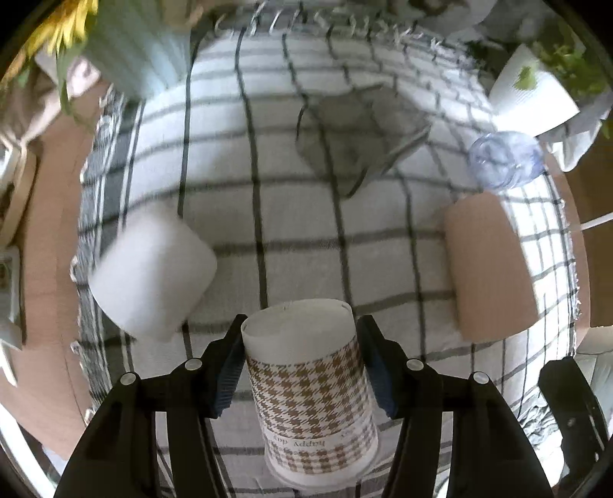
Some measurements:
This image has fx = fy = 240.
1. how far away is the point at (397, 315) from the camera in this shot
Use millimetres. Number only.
171
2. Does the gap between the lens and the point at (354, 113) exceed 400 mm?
No
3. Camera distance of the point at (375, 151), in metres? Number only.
0.191
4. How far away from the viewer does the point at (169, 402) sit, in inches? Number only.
2.2
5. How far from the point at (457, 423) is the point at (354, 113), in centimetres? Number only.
24.9
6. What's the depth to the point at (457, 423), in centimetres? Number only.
5.5
